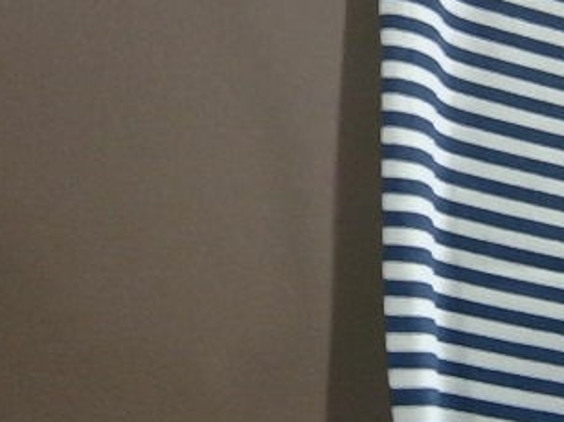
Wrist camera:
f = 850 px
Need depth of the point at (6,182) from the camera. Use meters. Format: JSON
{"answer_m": 0.167}

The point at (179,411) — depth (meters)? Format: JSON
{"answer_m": 0.167}

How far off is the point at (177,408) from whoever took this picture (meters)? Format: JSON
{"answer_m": 0.167}

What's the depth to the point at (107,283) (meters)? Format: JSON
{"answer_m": 0.168}

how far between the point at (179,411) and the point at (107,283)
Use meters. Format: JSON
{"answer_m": 0.028}

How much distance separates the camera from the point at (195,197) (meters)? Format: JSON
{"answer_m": 0.169}

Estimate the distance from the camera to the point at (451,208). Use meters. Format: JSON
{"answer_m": 0.176}

